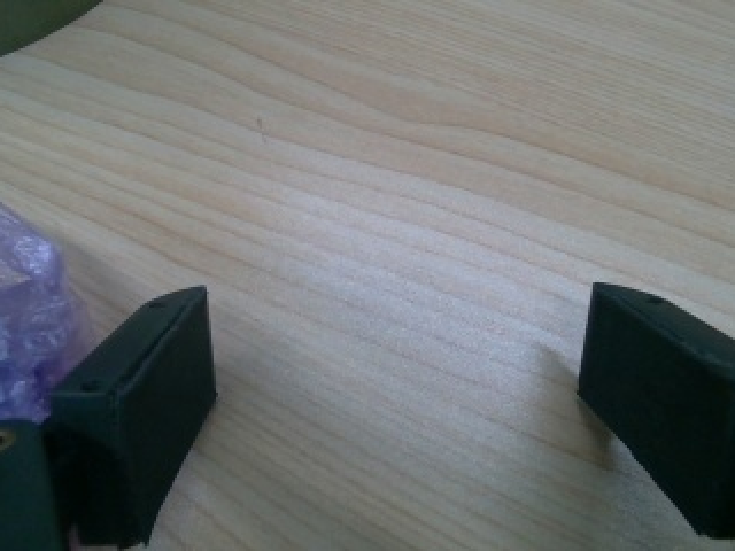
Operator: From where this photo was taken, how far away is the point at (217, 219)?
Robot: about 0.122 m
Operator: Tell me how far into the scene the point at (520, 522) sits, measured from the camera.
Robot: about 0.090 m
Operator: For the log: distance between the point at (403, 492) and the point at (217, 219)?
Robot: about 0.076 m
Operator: Tell me how far into the scene the point at (210, 24) sits, measured from the camera.
Robot: about 0.163 m
Operator: Between the point at (419, 510) and the point at (210, 24), how far is it?
Robot: about 0.157 m
Operator: What's the 3D distance the point at (710, 33) to the point at (520, 522)?
Robot: about 0.164 m
Operator: Looking at this photo, what's the depth of the point at (710, 33)?
Robot: about 0.163 m
